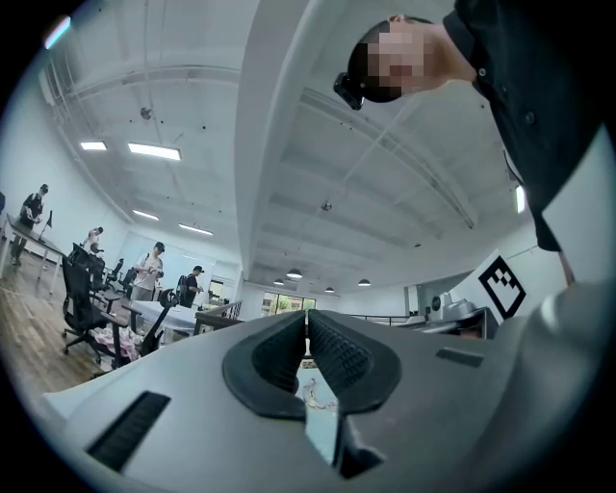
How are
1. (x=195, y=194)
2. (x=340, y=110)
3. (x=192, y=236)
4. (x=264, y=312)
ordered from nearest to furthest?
(x=340, y=110) → (x=195, y=194) → (x=192, y=236) → (x=264, y=312)

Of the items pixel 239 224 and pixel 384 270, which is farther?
pixel 384 270

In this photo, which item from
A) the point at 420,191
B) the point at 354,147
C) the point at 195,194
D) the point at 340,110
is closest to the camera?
the point at 340,110

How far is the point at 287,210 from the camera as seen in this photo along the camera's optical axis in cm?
399.3

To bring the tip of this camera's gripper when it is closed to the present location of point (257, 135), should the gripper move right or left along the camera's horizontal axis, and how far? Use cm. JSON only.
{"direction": "left", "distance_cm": 33.6}

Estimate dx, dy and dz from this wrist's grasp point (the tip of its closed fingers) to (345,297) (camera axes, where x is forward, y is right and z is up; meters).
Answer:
(6.894, 1.987, -2.674)

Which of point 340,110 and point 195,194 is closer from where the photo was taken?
point 340,110

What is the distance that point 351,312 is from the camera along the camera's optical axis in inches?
254.69

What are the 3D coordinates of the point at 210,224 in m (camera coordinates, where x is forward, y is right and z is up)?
(5.088, -3.764, 0.745)

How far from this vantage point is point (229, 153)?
8.083 ft

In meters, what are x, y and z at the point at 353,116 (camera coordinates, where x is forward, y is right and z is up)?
(1.489, 0.627, 1.665)

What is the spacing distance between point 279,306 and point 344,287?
135.07 inches

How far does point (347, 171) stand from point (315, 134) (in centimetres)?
99.0

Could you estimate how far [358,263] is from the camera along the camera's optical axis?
6.650m

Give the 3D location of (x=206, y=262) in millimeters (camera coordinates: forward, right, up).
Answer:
(4844, -3766, -710)

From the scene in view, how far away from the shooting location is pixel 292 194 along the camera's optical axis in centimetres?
348.8

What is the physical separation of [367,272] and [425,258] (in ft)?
8.890

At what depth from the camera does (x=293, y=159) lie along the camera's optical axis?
2.495m

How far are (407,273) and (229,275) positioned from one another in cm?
740.0

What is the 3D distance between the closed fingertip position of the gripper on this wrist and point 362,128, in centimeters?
245.1

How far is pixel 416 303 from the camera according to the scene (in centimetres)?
512.6

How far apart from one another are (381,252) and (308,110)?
226.92 inches

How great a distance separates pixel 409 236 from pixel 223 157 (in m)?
5.899

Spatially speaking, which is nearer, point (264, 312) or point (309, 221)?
point (309, 221)

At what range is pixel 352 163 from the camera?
8.039 ft

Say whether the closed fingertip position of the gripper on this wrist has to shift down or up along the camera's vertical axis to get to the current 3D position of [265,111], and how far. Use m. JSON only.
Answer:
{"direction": "up", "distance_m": 0.847}

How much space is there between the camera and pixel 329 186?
121.65 inches
